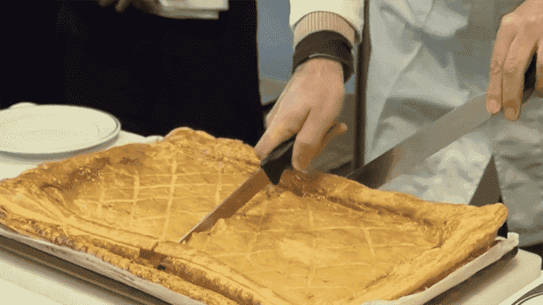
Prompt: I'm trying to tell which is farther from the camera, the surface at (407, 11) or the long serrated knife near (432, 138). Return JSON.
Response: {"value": "surface at (407, 11)"}

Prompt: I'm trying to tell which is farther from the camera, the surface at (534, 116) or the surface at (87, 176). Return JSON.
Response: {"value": "surface at (534, 116)"}

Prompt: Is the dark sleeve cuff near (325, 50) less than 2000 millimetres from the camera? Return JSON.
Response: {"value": true}

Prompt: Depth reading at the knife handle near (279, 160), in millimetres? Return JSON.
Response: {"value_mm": 1044}

